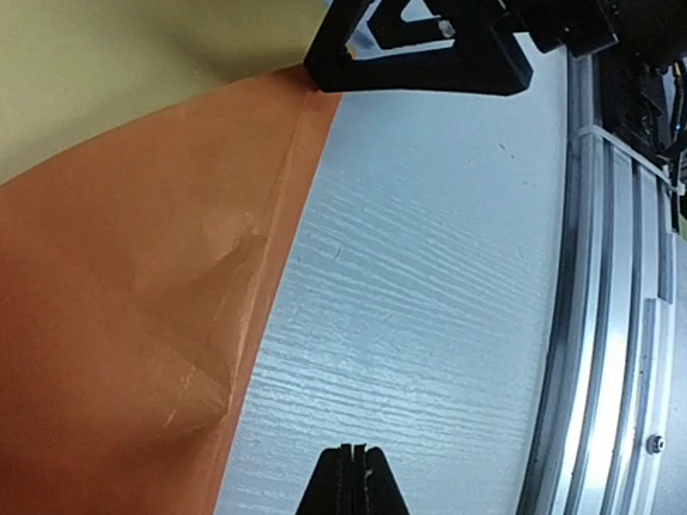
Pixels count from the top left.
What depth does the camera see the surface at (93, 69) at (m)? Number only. 0.157
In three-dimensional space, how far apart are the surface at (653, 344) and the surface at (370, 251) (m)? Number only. 0.176
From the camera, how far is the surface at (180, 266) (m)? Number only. 0.152
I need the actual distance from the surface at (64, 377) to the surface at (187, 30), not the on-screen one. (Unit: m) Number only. 0.141
